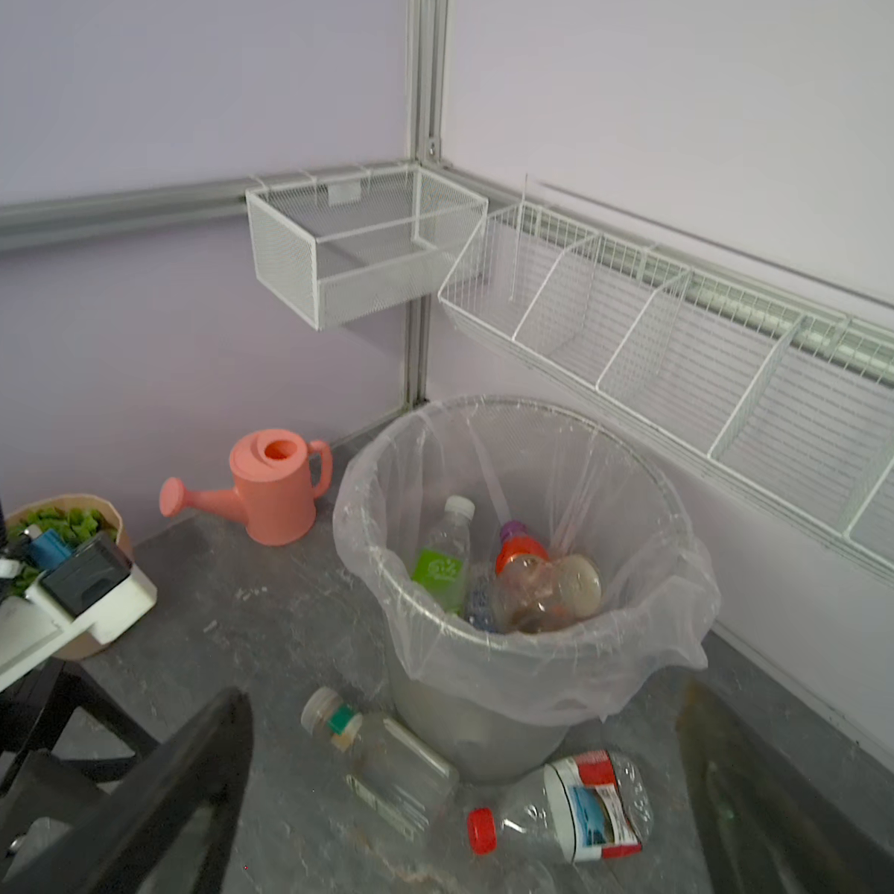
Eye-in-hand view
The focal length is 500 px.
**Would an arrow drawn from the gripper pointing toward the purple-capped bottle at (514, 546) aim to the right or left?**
right

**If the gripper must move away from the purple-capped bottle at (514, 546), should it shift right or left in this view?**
left

